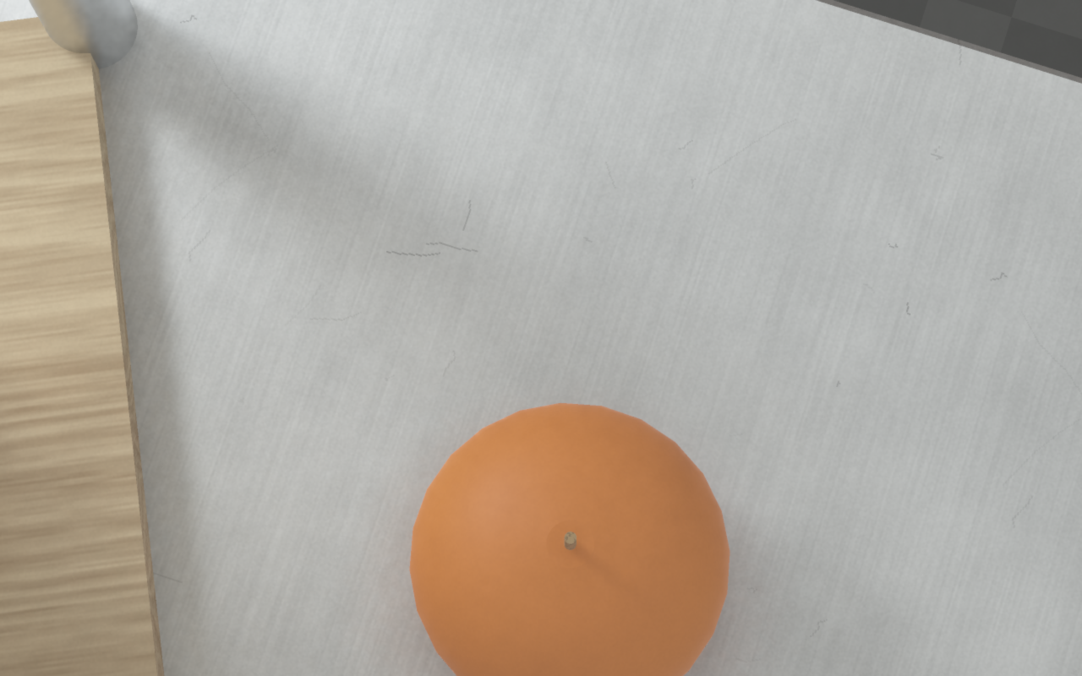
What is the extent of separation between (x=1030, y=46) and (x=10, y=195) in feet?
3.150

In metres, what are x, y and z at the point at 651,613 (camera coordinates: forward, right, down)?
(0.619, 0.023, 0.058)

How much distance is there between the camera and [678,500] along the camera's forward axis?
627mm

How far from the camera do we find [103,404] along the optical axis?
2.215ft

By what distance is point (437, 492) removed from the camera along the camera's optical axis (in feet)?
2.088

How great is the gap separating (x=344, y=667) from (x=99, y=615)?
0.057 meters

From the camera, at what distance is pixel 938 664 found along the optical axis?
0.675 metres

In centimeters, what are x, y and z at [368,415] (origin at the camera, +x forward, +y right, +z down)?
(68.7, -4.0, 1.8)

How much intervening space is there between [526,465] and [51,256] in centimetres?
13.2

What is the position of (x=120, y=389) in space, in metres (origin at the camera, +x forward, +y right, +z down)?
(0.676, -0.096, 0.012)

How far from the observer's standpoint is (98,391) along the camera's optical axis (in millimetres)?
676

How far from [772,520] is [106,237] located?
16.7 centimetres

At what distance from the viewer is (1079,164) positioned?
27.49 inches

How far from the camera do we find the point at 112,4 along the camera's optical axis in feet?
2.209

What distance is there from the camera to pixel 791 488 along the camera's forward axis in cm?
68.3

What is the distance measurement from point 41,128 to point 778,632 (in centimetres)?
20.6

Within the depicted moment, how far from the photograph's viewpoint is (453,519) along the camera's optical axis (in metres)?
0.627

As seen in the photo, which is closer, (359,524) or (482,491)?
(482,491)

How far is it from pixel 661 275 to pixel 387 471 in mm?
79

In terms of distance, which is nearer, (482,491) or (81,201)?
(482,491)
